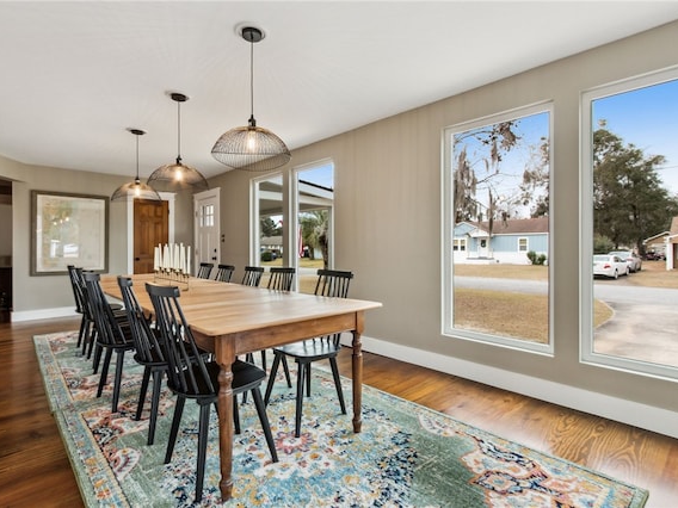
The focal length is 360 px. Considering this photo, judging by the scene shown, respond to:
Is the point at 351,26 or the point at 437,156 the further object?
the point at 437,156

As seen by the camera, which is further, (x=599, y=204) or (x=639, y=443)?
(x=599, y=204)

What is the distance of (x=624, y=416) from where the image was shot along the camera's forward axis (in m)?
2.34

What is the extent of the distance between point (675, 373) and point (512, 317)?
3.40 ft

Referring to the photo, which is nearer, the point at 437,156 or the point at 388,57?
the point at 388,57

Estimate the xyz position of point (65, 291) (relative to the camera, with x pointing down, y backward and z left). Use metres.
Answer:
(0.63, -6.11, 4.61)

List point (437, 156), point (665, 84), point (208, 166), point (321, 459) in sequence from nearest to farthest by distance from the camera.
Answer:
1. point (321, 459)
2. point (665, 84)
3. point (437, 156)
4. point (208, 166)

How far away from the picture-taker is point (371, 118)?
12.4 feet

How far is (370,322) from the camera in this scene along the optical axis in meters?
3.97

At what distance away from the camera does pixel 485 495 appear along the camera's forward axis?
1.66 meters

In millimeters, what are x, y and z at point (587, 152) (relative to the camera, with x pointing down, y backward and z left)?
(-721, -2557, -1760)

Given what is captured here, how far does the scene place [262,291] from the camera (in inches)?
119

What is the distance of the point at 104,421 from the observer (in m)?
2.36

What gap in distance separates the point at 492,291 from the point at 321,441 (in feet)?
6.44

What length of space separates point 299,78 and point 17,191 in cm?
552

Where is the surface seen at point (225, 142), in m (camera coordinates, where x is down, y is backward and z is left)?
(-0.70, -2.27, 0.71)

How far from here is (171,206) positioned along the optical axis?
7054 mm

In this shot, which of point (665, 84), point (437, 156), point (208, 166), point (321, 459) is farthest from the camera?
point (208, 166)

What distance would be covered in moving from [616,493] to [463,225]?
2.16 meters

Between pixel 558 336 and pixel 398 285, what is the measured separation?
1496 millimetres

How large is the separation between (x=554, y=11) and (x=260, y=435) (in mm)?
2997

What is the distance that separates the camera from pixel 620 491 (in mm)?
1682

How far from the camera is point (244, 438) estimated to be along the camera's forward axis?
83.8 inches
